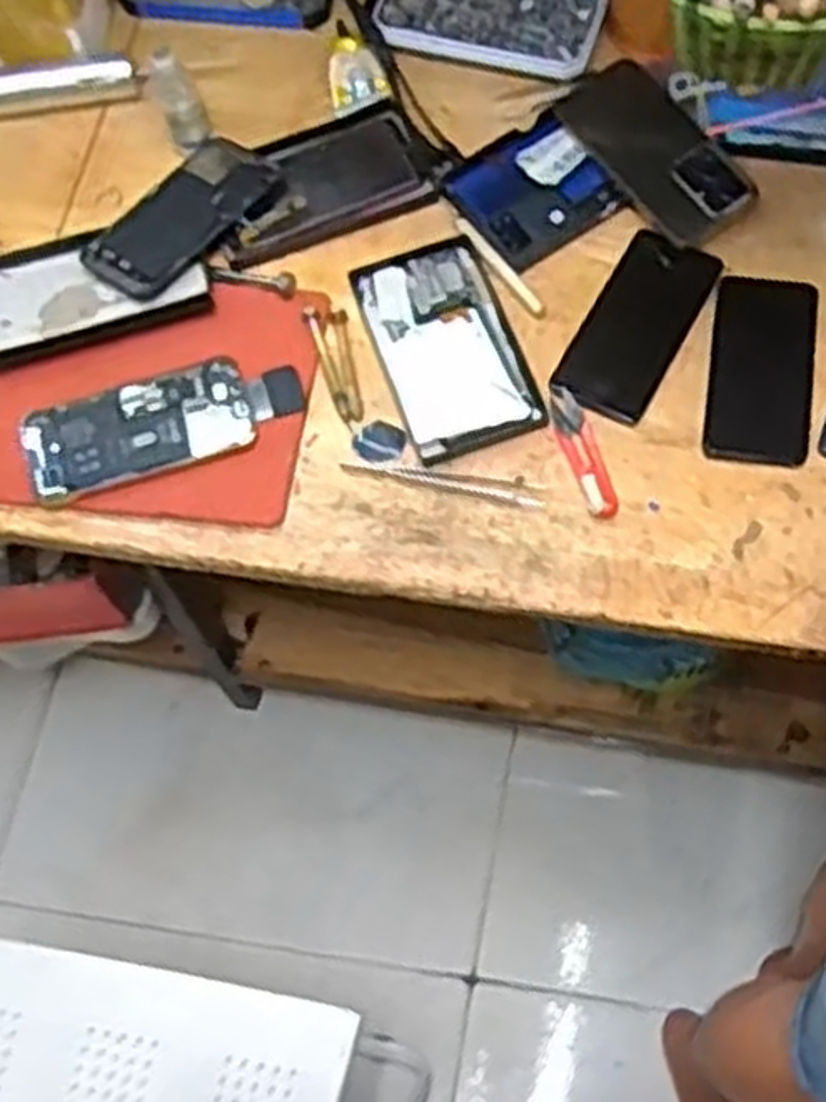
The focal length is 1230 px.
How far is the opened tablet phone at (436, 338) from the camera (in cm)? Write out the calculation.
Edges: (407, 251), (486, 447)
Real size across the line of sight ~ 15.6 cm
Size in pixels = sqrt((486 - 407)**2 + (447 - 251)**2) = 211 px
Distance from the camera = focal length * real size / size in pixels = 1230 * 15.6 / 211 = 90.9 cm
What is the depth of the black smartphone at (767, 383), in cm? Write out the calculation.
Edges: (771, 280), (752, 465)
Real size across the line of sight ~ 13.7 cm
Size in pixels = sqrt((771 - 752)**2 + (465 - 280)**2) = 186 px
Distance from the camera = focal length * real size / size in pixels = 1230 * 13.7 / 186 = 90.6 cm
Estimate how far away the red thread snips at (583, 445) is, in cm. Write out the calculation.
Edges: (555, 387), (606, 520)
Real size across the line of sight ~ 10.2 cm
Size in pixels = sqrt((606 - 555)**2 + (520 - 387)**2) = 142 px
Distance from the camera = focal length * real size / size in pixels = 1230 * 10.2 / 142 = 88.4 cm
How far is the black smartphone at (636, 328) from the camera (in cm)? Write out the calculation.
Edges: (681, 245), (590, 411)
Real size across the line of sight ~ 14.1 cm
Size in pixels = sqrt((681 - 590)**2 + (411 - 245)**2) = 189 px
Distance from the camera = focal length * real size / size in pixels = 1230 * 14.1 / 189 = 91.8 cm
